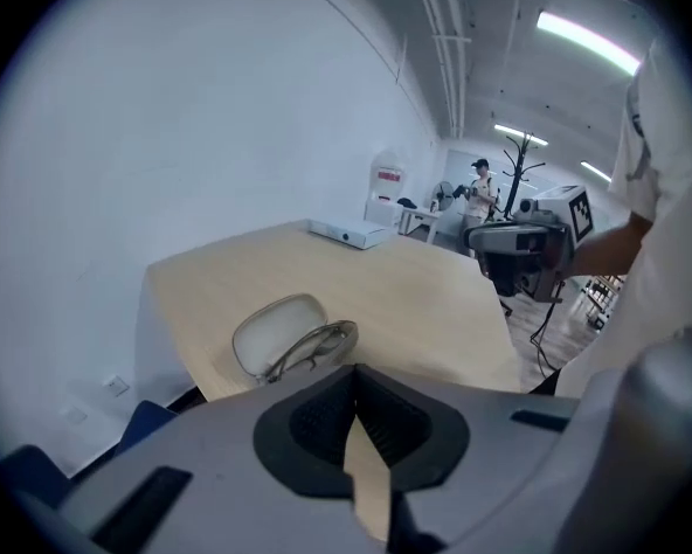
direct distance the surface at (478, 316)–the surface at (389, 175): 147.6 centimetres
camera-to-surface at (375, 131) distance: 127.5 centimetres
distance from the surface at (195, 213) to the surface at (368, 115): 140.9 centimetres
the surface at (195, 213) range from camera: 50.2 centimetres
